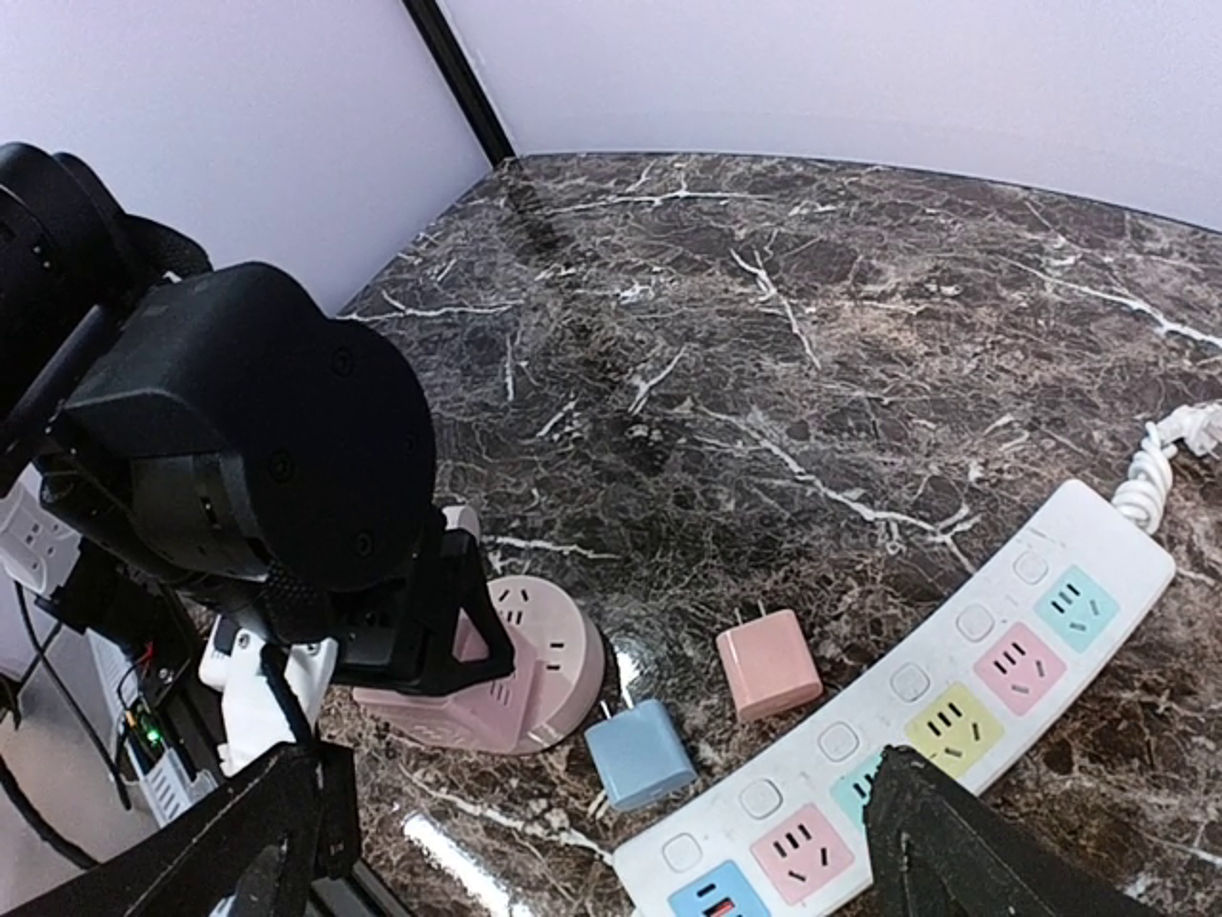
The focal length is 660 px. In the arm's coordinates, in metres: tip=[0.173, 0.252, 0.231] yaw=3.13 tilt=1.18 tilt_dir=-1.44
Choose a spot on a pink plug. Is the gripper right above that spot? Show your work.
Pink plug: at (766, 658)
Where the gripper would land: (755, 869)
Error right in the picture ~ 0.015 m
Error up in the picture ~ 0.100 m
Picture right, in the arm's axes = (cos(yaw), sin(yaw)) = (cos(3.13), sin(3.13)) = (-1.000, 0.012)
Picture up, in the arm's axes = (-sin(yaw), cos(yaw)) = (-0.012, -1.000)
Move = error right * picture right + error up * picture up = 0.015 * (-1.000, 0.012) + 0.100 * (-0.012, -1.000) = (-0.016, -0.100) m
New position = tip + move = (0.173, 0.252) + (-0.016, -0.100) = (0.157, 0.152) m
Length of the move = sqrt((-0.016)**2 + (-0.100)**2) = 0.101 m
Lined up (within 0.02 m)? 0.101 >= 0.02, so no
